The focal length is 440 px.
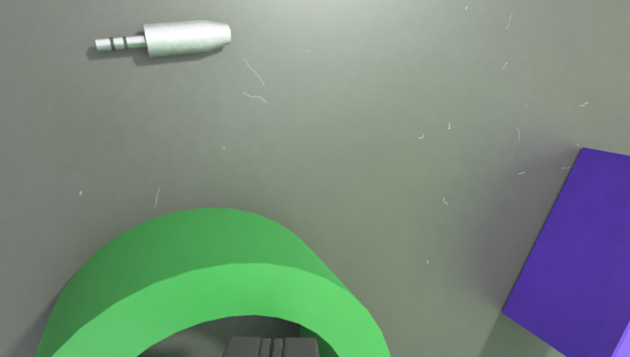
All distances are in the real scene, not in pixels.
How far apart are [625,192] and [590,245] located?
0.088ft

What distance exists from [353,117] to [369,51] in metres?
0.024

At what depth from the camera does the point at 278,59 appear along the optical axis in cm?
15.0

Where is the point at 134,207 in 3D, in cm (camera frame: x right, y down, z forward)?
(-5.9, 1.0, 14.4)

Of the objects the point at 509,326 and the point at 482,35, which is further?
the point at 509,326

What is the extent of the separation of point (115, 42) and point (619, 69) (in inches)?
8.62

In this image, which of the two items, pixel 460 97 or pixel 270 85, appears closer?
pixel 270 85

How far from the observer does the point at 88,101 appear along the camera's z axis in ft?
0.433

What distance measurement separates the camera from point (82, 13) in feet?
0.415

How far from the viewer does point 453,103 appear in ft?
0.588

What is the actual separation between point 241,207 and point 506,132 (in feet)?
0.393

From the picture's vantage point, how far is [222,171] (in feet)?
0.497

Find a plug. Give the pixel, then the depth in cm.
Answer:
[172, 38], 12.8 cm

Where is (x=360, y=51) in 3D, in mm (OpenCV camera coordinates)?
(17, -46, 160)

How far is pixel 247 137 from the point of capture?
15.2cm

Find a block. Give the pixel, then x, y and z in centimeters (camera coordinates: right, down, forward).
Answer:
(582,264), at (11.6, 3.7, 19.1)

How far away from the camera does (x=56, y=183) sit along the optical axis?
5.28 inches

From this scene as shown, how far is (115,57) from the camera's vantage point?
5.20 inches

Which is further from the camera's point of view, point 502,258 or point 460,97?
point 502,258
